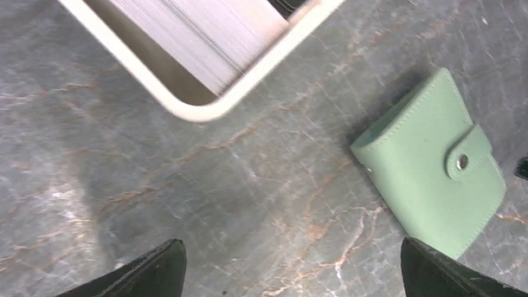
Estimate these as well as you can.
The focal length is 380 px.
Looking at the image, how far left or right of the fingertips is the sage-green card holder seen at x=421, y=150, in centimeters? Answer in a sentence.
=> The left-right offset of the sage-green card holder seen at x=421, y=150 with respect to the end effector is 7.4cm to the right.
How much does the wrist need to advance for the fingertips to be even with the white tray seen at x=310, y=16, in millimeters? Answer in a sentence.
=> For the fingertips to be even with the white tray seen at x=310, y=16, the arm must advance 62mm.
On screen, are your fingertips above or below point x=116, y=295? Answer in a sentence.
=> The fingertips appear above point x=116, y=295 in the photo.
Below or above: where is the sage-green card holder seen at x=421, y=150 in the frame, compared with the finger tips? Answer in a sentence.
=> In the frame, the sage-green card holder seen at x=421, y=150 is above the finger tips.
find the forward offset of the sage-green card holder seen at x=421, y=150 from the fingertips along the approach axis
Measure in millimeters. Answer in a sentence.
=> The approach depth from the fingertips to the sage-green card holder seen at x=421, y=150 is about 78mm.
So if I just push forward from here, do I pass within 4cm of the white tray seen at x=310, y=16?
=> No.
